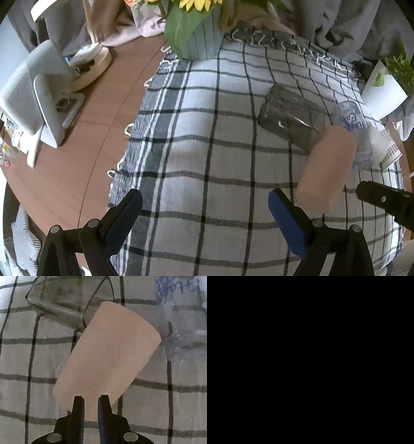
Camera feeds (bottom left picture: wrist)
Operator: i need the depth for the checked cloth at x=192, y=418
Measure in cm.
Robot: 19.2 centimeters
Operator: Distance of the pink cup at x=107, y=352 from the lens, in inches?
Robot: 5.9 inches
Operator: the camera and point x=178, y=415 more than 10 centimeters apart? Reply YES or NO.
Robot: YES
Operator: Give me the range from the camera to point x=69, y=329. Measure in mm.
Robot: 241 millimeters
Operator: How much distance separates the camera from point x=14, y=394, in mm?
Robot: 234 millimeters
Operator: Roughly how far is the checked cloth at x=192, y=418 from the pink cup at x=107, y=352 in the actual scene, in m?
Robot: 0.132 meters
